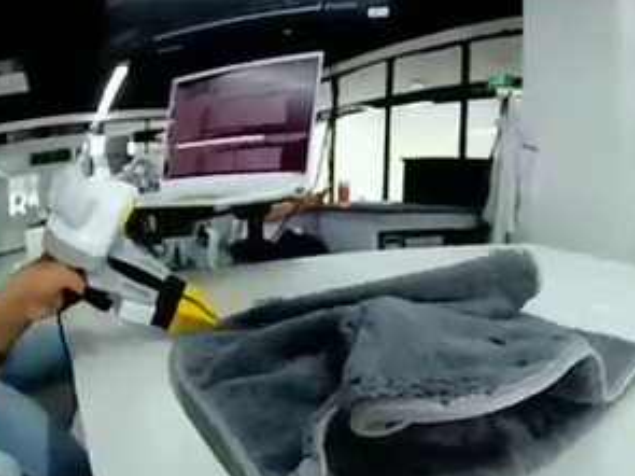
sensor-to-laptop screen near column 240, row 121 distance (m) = 0.82
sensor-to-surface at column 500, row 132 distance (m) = 2.67
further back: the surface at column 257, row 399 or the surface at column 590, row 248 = surface at column 590, row 248
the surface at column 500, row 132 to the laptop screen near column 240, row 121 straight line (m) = 2.29
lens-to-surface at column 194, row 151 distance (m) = 0.86
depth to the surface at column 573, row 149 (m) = 2.45
